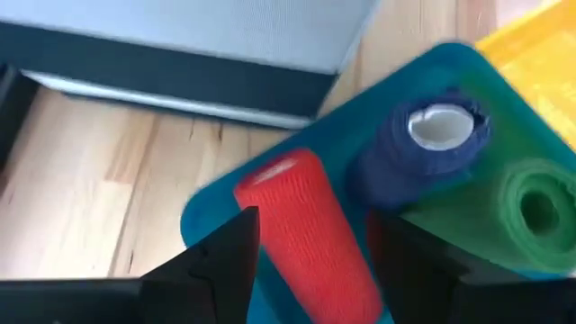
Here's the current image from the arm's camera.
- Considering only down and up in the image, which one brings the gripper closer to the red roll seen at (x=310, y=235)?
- Down.
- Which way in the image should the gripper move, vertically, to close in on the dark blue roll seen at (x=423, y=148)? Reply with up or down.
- Up.
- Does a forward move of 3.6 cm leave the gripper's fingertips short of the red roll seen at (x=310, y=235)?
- No.
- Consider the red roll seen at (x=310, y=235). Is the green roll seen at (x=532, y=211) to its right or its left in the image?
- Right.
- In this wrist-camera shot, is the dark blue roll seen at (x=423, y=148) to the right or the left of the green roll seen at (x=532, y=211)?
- Left.
